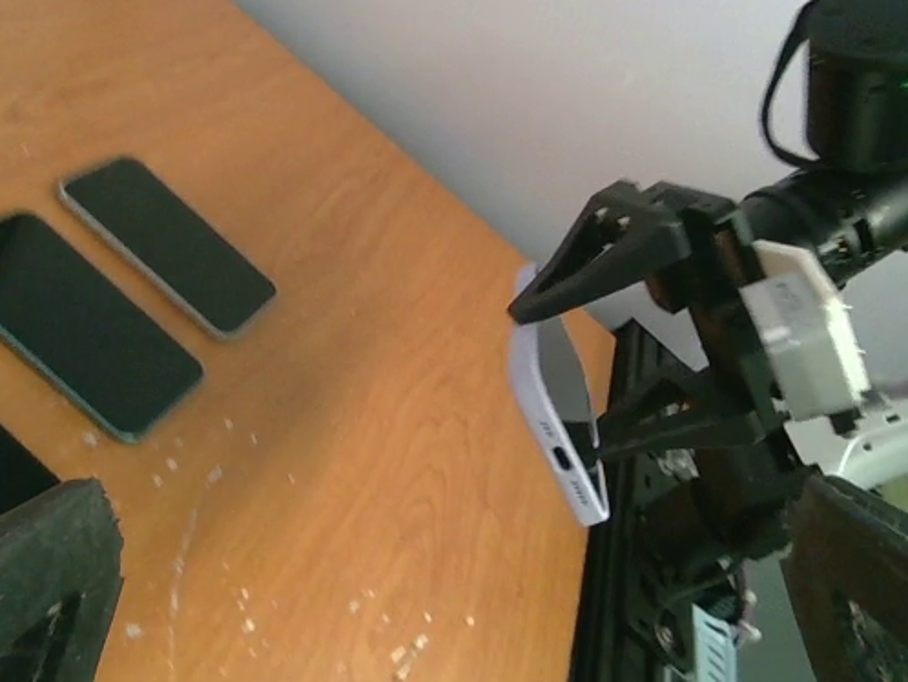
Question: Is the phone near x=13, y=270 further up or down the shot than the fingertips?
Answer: up

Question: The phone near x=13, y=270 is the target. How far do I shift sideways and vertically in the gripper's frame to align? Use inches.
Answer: left 9.4in; down 3.8in

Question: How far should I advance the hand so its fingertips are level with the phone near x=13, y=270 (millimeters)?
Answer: about 277mm

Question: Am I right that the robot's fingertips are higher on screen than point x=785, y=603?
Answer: yes

